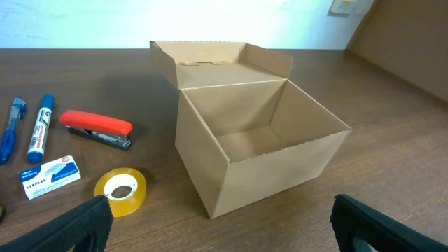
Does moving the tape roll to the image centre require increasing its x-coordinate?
Yes.
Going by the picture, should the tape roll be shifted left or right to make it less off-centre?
Right.
